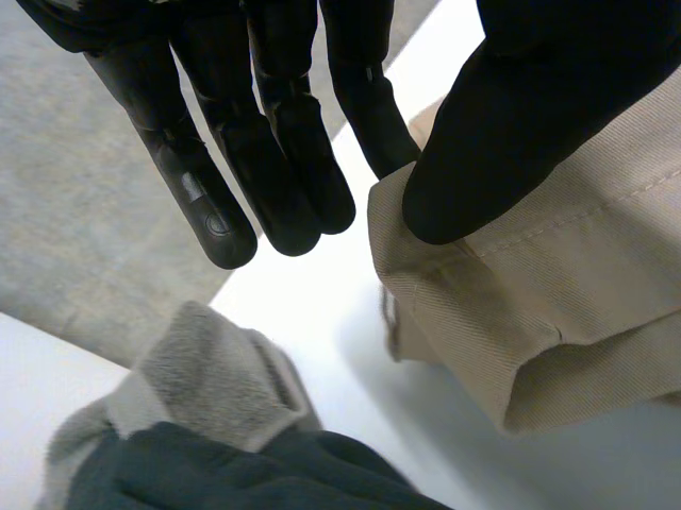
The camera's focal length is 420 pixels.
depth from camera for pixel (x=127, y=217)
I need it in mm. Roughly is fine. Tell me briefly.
538 mm or so.
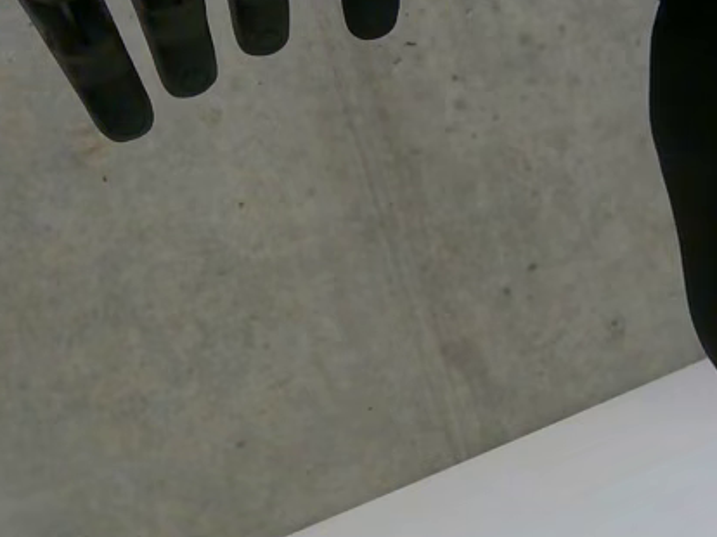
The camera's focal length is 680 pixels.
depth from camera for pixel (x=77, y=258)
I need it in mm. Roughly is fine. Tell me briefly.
622 mm or so.
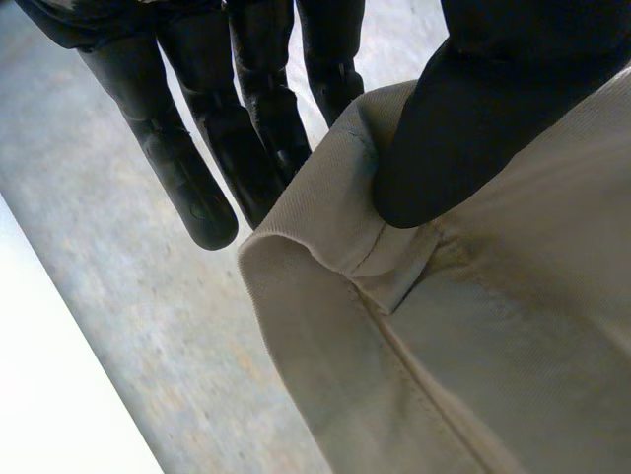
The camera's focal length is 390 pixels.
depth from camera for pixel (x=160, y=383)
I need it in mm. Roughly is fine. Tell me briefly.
725 mm or so.
